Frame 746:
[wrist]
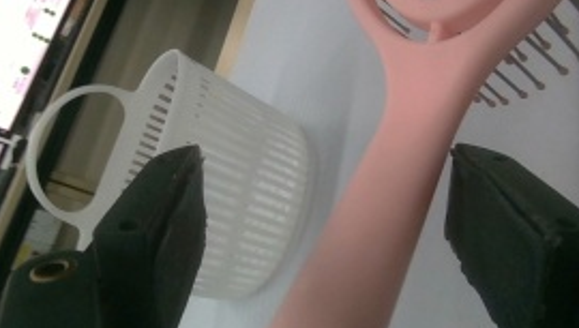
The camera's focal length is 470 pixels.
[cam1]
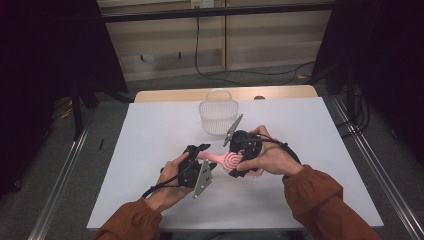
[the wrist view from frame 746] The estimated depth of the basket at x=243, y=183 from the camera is 246 millimeters.
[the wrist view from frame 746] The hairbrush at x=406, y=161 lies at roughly 97 millimeters from the camera.
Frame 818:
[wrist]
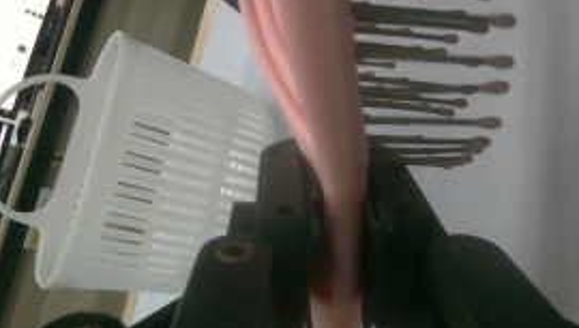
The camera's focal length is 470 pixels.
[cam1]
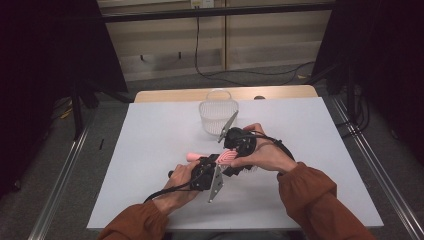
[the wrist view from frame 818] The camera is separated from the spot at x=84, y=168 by 276 millimeters.
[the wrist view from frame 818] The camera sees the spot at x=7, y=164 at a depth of 1538 millimeters.
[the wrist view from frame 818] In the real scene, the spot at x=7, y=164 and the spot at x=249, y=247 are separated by 1743 millimeters, point to point.
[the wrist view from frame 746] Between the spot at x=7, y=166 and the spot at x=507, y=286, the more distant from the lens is the spot at x=7, y=166.
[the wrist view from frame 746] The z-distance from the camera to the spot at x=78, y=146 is 1362 millimeters.
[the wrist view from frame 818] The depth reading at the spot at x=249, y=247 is 70 millimeters.
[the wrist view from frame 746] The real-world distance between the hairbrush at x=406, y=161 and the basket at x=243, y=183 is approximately 156 millimeters.
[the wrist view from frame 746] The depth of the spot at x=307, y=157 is 282 millimeters.
